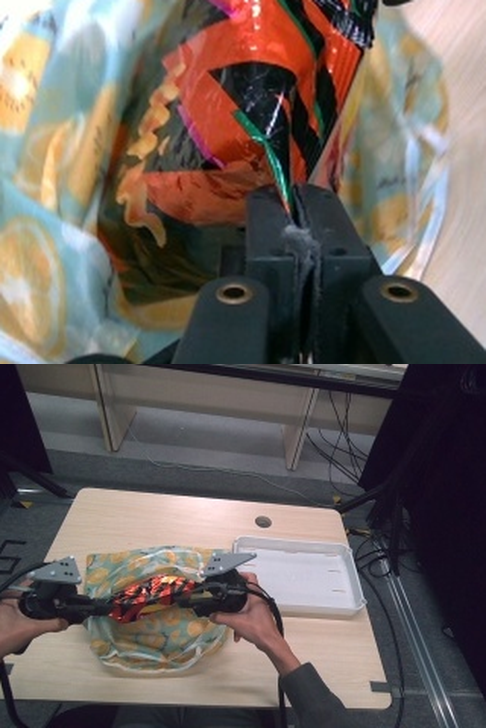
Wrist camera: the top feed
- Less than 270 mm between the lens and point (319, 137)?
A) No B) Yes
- B)
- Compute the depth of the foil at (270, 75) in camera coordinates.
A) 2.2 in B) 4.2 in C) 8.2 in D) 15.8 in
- B)
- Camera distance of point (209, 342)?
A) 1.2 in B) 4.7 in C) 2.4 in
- C)
